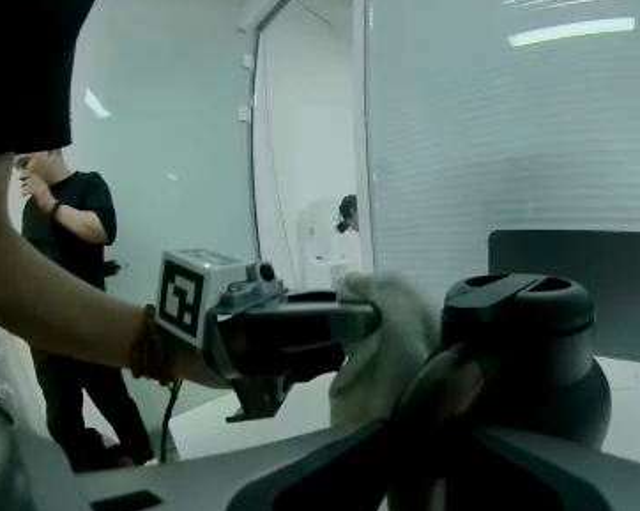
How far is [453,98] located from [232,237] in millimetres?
1229

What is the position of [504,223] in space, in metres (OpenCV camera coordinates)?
(0.377, -0.079, 0.470)

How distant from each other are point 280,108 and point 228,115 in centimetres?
43.6

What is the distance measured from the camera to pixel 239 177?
147.0 cm

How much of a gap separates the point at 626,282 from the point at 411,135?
0.60 m

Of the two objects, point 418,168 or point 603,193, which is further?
point 418,168

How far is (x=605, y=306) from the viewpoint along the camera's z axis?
11.28 inches

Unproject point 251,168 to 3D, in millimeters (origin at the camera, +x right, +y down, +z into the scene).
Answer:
(-376, -460, 1497)

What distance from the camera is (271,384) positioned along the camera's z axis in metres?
0.24

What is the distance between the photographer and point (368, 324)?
0.632ft

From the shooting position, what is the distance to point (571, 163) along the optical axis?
0.35 m

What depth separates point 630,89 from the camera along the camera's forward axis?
0.23 metres

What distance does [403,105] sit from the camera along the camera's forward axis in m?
0.66

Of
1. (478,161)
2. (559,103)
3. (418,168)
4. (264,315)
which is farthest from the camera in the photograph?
(418,168)

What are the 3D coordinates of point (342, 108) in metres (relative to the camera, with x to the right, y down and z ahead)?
(0.108, -1.082, 1.919)

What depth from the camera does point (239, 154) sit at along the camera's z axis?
1.46 meters

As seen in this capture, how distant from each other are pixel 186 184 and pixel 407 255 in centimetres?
116.7

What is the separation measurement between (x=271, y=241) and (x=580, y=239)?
1.59 metres

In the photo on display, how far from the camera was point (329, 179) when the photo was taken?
1932 millimetres

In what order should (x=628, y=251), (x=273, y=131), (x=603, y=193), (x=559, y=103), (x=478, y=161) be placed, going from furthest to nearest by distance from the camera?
(x=273, y=131) → (x=478, y=161) → (x=559, y=103) → (x=603, y=193) → (x=628, y=251)

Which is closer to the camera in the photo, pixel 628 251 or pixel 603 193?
pixel 628 251

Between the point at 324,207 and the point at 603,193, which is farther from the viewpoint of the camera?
the point at 324,207

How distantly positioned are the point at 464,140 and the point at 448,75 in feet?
0.60
